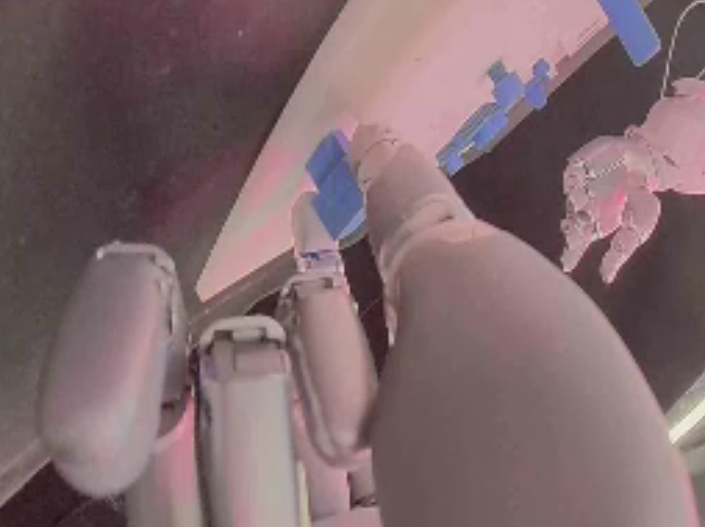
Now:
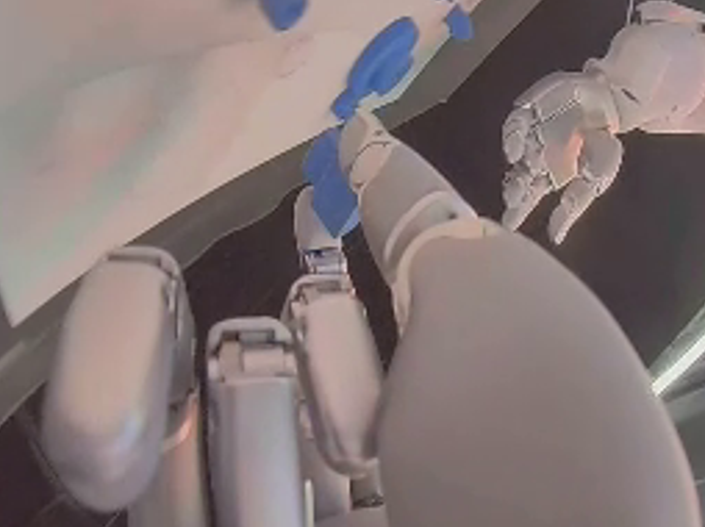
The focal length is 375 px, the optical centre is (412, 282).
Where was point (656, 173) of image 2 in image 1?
[685, 235]
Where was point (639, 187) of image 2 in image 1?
[663, 243]
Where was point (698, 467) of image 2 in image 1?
out of view
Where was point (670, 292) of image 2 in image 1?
[689, 344]
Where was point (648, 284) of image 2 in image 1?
[668, 336]
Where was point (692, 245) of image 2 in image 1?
out of view
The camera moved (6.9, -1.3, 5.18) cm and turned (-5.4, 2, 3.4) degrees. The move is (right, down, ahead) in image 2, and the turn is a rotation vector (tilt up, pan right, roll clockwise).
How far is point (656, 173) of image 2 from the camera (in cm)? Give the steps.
In image 1: (685, 235)
Lens distortion: too large to triangulate
Estimated depth ≈ 95.8 cm
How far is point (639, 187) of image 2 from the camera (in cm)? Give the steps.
In image 1: (663, 243)
Lens distortion: too large to triangulate
Estimated depth ≈ 97.2 cm
